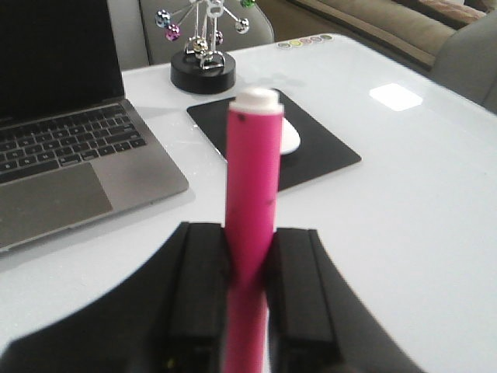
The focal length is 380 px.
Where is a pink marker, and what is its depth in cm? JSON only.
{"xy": [256, 112], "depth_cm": 9.1}
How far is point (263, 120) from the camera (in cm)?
9.2
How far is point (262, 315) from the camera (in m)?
0.114
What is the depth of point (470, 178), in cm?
48.9
